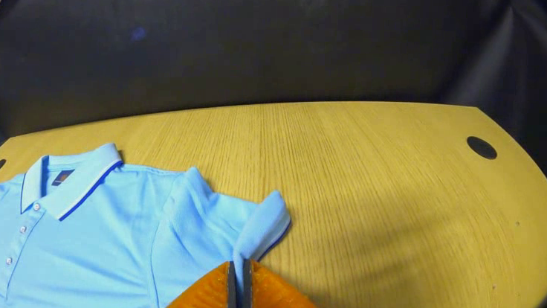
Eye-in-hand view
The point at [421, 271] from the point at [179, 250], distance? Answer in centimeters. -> Somewhere around 18.9 cm.
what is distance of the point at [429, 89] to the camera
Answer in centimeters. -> 37.5 cm or so.
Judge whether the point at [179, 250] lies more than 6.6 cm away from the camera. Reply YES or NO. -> YES
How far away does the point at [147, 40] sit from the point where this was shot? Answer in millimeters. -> I'd estimate 264 mm.
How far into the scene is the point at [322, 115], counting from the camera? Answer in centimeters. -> Maybe 32.3 cm.
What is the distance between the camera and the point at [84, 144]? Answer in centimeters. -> I'd say 28.5 cm.
